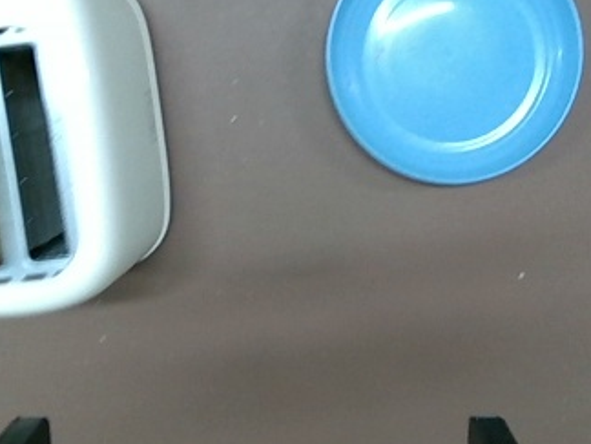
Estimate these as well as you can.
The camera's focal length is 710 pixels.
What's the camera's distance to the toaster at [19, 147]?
43.4 centimetres
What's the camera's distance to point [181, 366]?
60.6 centimetres
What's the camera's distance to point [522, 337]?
59.6 centimetres
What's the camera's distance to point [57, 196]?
47.8 centimetres
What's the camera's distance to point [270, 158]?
57.4 centimetres
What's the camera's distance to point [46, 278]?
43.1 centimetres
